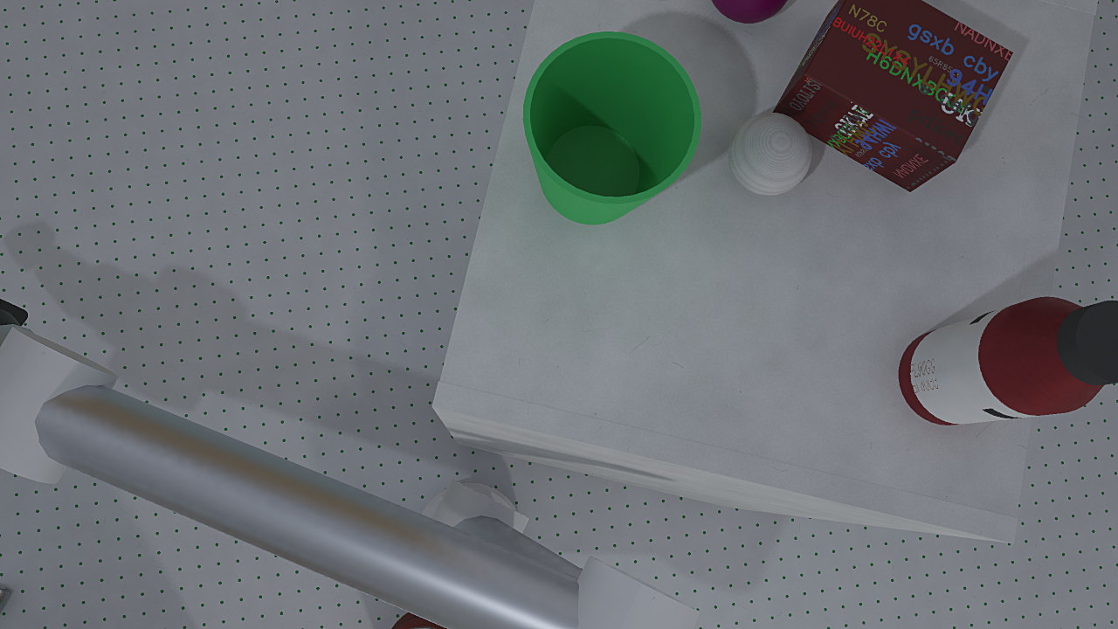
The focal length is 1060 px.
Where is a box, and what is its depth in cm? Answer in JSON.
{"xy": [894, 86], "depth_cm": 48.8}
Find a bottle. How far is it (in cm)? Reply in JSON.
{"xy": [1012, 362], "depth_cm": 41.7}
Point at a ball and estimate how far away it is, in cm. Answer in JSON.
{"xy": [769, 154], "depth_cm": 49.5}
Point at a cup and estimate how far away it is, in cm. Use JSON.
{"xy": [609, 124], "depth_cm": 52.3}
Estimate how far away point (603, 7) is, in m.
0.541
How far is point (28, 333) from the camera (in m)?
0.777
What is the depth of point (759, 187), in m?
0.506
